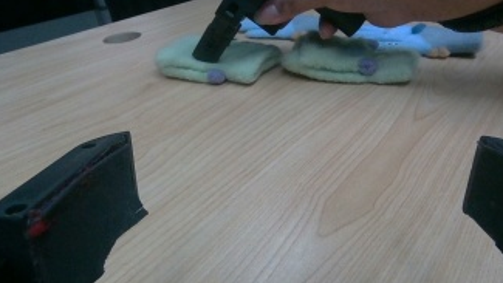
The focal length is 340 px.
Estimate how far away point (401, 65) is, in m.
0.284
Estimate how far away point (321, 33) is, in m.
0.297
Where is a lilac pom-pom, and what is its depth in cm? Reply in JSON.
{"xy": [215, 76], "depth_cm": 30.3}
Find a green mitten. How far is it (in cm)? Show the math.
Location: (341, 61)
Edges: (288, 53), (414, 69)
Size in pixels = √((414 - 288)² + (69 - 53)²) = 127 px
Real size ≈ 11.0 cm
Depth = focal length × real size / size in pixels = 340 × 11.0 / 127 = 29.4 cm
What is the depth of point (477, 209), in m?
0.086
